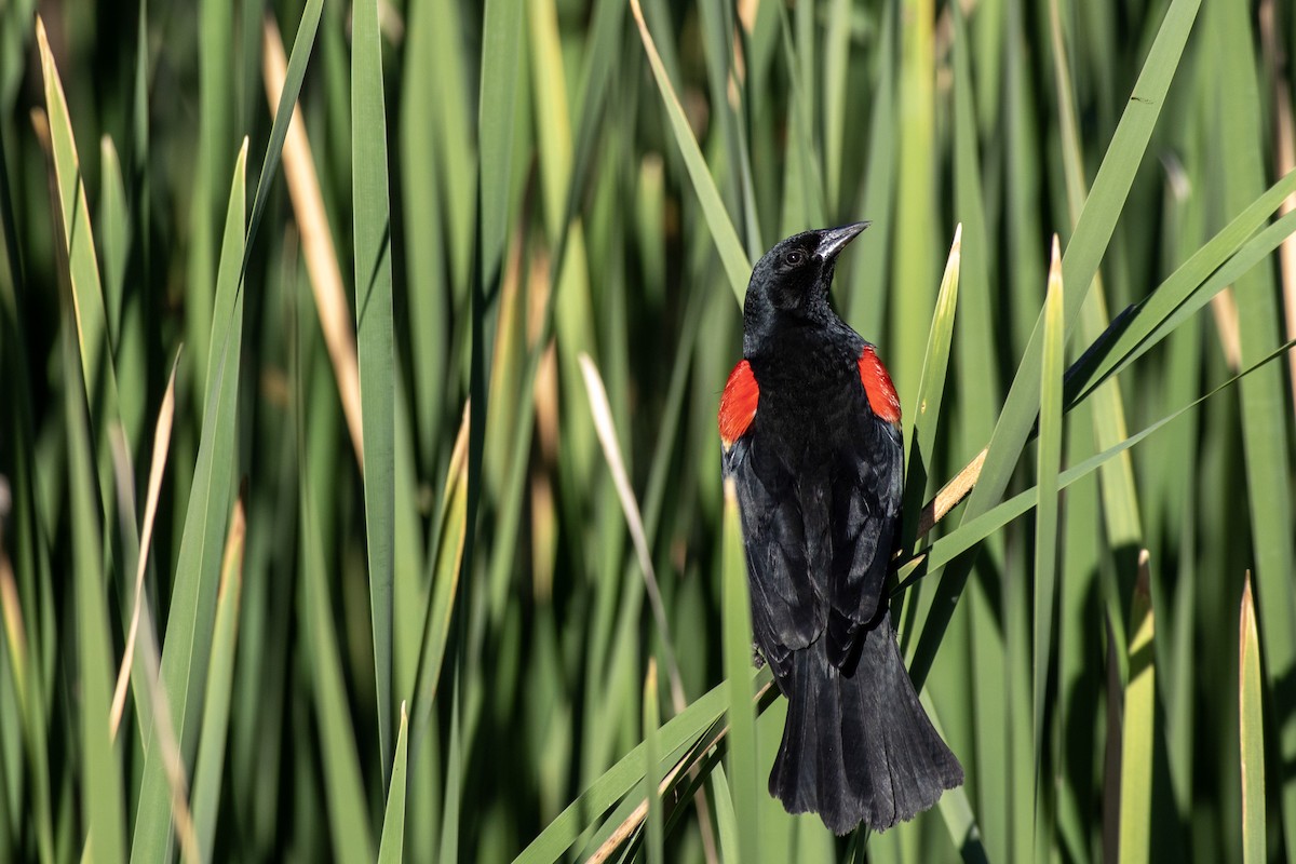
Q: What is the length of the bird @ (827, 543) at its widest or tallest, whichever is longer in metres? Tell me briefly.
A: It's 0.222 m long.
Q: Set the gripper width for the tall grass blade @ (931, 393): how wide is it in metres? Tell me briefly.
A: About 0.009 m, judging by the image.
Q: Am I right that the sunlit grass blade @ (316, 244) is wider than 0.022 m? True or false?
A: false
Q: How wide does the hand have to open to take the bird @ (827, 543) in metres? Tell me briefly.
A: Maybe 0.056 m.
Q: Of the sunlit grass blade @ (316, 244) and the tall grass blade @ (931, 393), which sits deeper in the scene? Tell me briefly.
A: I think the sunlit grass blade.
